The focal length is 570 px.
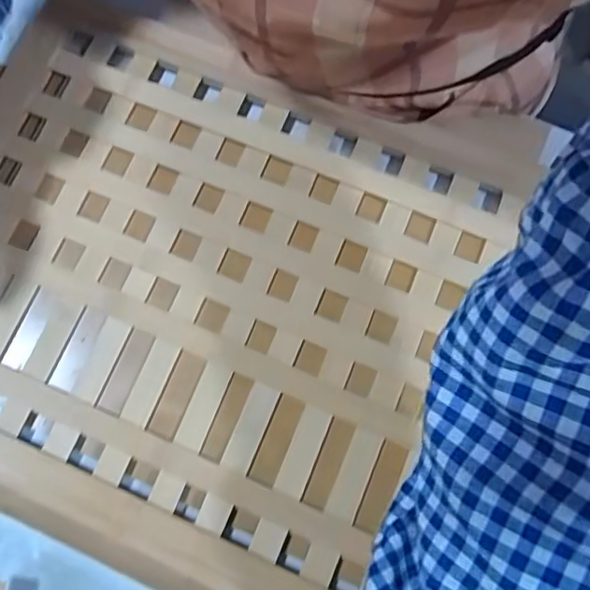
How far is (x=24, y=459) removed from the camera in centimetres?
40.0

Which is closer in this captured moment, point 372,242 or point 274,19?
point 274,19

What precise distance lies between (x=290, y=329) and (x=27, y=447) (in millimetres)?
218

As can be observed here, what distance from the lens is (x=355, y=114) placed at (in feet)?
1.586

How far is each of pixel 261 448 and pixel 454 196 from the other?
0.828 ft

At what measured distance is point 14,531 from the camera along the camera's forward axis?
40.5cm

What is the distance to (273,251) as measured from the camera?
459 mm

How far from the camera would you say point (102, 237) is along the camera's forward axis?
0.447 metres

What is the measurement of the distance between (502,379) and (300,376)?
0.698 feet

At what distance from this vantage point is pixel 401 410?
1.446ft

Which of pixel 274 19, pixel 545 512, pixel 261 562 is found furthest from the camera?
pixel 261 562

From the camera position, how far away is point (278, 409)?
431 millimetres

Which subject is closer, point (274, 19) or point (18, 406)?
point (274, 19)

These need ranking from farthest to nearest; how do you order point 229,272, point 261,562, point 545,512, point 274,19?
point 229,272
point 261,562
point 274,19
point 545,512

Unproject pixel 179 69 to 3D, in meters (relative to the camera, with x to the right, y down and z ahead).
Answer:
(-0.101, -0.195, 0.484)

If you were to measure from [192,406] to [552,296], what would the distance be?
0.935 ft

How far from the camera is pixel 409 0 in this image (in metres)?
0.234

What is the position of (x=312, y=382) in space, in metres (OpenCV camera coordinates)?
(0.012, 0.067, 0.439)

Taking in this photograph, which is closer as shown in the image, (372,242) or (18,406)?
(18,406)

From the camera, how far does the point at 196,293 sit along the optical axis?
0.444 m

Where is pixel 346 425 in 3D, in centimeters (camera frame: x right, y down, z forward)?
(3.7, 9.8, 43.4)

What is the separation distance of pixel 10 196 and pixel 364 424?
0.339 metres
